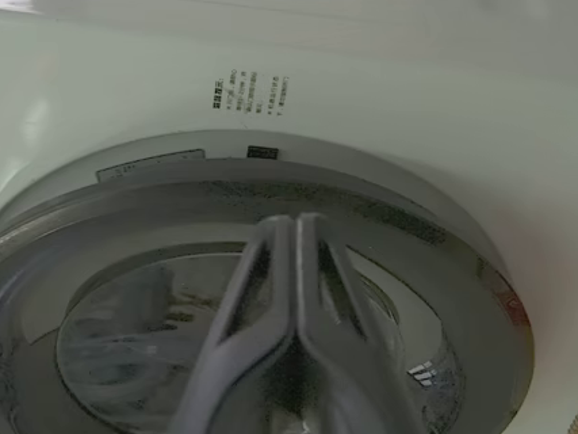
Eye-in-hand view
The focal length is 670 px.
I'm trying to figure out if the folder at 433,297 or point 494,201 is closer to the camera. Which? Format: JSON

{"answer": null}

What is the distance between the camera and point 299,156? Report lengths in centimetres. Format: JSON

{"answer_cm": 46.8}

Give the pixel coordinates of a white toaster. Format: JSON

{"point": null}

